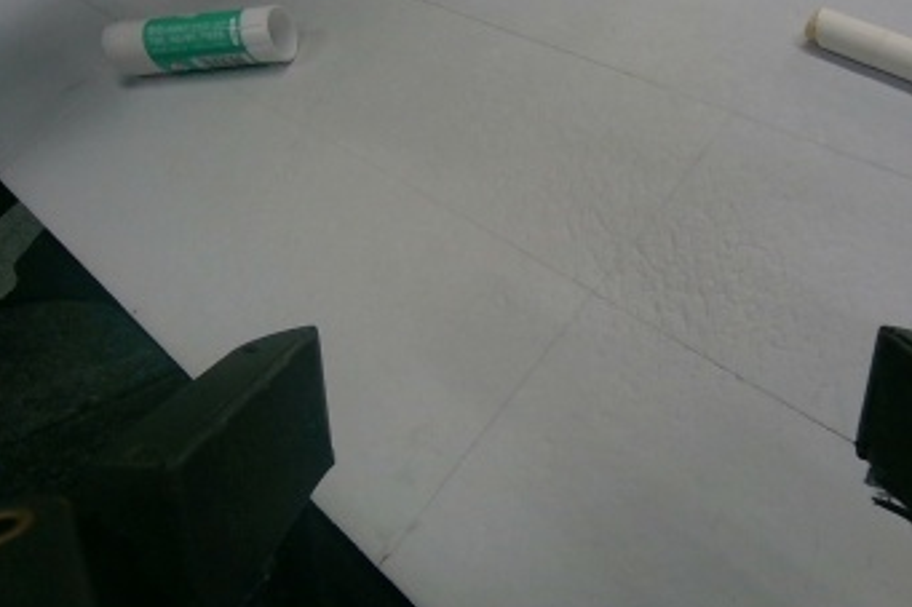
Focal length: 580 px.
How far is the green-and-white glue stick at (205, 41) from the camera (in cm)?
30.5
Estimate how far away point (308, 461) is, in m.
0.09
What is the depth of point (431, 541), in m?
0.17
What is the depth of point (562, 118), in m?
0.24
